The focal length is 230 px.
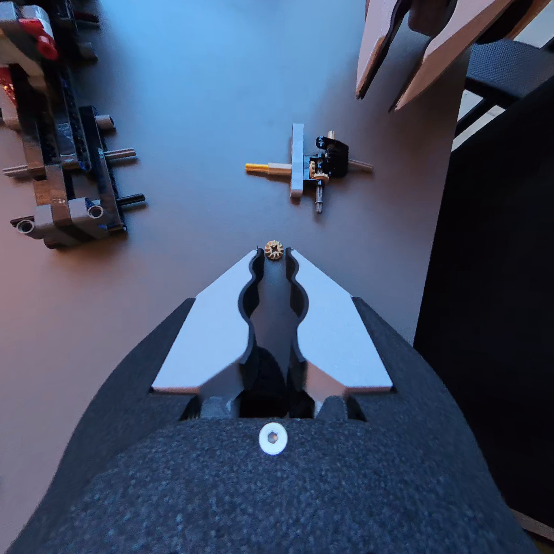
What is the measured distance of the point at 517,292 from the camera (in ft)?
0.457

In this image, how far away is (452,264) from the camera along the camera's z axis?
174mm

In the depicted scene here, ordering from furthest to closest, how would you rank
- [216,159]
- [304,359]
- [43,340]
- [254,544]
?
[216,159], [43,340], [304,359], [254,544]

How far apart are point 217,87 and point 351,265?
0.164 metres

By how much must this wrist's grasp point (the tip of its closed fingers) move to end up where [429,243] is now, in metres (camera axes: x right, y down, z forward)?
(0.115, -0.011, 0.022)

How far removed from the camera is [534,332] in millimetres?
129

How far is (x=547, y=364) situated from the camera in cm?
12.3

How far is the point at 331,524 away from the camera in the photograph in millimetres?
39

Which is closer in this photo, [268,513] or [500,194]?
[268,513]

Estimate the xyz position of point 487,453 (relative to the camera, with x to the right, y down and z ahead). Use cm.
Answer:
(13.5, 11.3, 14.9)

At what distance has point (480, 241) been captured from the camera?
0.164 m

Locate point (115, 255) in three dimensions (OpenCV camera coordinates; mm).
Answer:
(-98, -13, 141)

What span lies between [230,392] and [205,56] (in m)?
0.229

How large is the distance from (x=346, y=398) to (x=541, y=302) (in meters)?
0.146

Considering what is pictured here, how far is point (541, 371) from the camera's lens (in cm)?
12.5

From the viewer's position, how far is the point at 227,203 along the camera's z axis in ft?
0.515

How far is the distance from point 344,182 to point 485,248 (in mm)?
107

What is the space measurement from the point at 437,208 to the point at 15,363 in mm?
288

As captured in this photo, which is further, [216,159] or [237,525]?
[216,159]

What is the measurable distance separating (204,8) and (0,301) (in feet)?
0.817

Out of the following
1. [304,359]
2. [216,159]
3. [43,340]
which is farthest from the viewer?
[216,159]

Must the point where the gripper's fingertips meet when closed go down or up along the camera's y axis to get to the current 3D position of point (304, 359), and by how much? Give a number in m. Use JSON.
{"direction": "down", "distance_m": 0.040}

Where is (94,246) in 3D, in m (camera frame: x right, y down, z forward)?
(-0.110, -0.018, 0.140)

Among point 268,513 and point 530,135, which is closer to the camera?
point 268,513

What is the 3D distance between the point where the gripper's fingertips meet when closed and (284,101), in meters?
0.122

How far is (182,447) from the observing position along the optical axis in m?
0.048

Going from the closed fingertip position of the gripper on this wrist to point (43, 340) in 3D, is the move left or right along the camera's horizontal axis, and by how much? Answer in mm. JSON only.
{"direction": "left", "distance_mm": 128}
